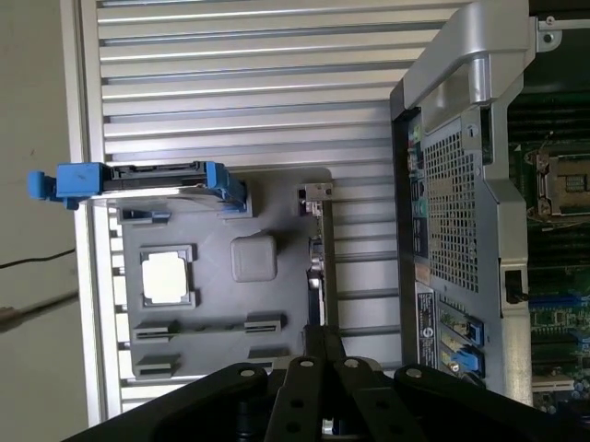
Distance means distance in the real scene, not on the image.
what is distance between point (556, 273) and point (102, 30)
~526 mm
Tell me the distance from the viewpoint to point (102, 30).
~376 mm
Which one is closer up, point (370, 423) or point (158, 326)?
Point (370, 423)
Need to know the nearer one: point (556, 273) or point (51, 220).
Point (556, 273)
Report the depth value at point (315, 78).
~378 mm
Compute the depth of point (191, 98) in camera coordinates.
~378 mm
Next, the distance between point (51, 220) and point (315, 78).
~1202 mm
